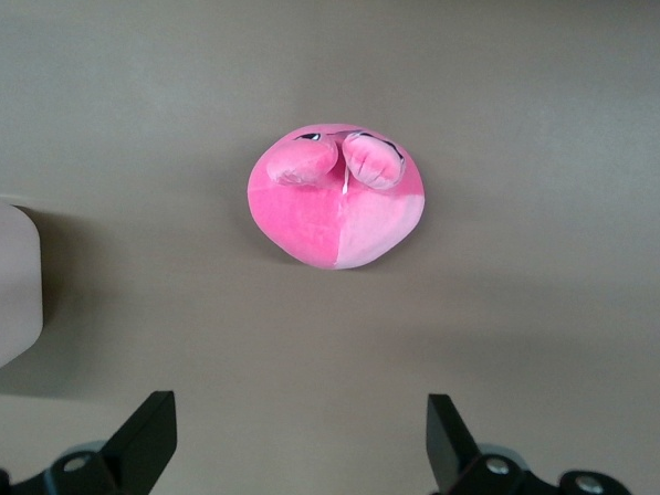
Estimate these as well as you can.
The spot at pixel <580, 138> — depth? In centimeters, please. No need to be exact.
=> Approximately 51 cm.
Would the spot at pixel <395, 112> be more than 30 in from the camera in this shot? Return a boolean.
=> false
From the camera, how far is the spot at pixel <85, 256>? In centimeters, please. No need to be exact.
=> That's 55 cm.
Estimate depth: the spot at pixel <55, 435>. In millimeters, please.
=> It's roughly 599 mm from the lens.
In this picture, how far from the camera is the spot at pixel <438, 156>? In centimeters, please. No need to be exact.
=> The spot at pixel <438, 156> sits about 52 cm away.
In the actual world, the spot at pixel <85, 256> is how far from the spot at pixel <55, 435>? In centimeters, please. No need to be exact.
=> Roughly 27 cm in a straight line.
